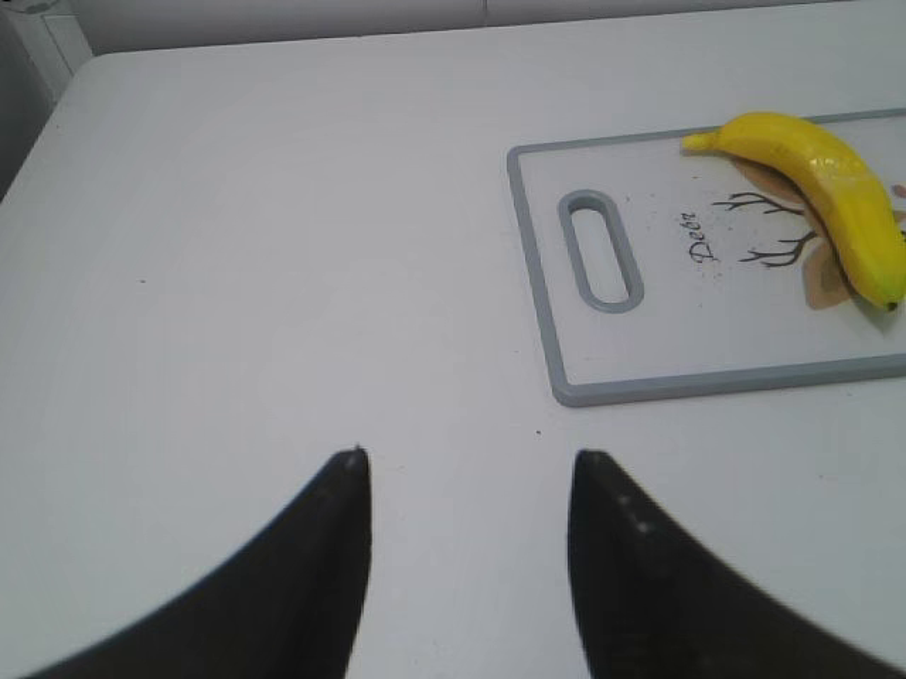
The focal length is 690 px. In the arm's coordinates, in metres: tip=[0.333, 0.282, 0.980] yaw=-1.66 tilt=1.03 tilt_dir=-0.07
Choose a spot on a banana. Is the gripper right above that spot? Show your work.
Banana: at (844, 191)
Going straight down, the gripper lands: below the image
Gap right in the image ≈ 0.230 m
Gap up in the image ≈ 0.282 m
Image right, in the arm's axes = (cos(yaw), sin(yaw)) = (cos(-1.66), sin(-1.66)) = (-0.089, -0.996)
Image up, in the arm's axes = (-sin(yaw), cos(yaw)) = (0.996, -0.089)
Move = gap right × image right + gap up × image up = 0.230 × (-0.089, -0.996) + 0.282 × (0.996, -0.089) = (0.260, -0.254) m
Target = tip + move = (0.333, 0.282) + (0.260, -0.254) = (0.593, 0.028) m
Distance to move = √(0.260² + (-0.254)²) = 0.363 m
Lined up (within 0.02 m)? 0.363 ≥ 0.02, so no
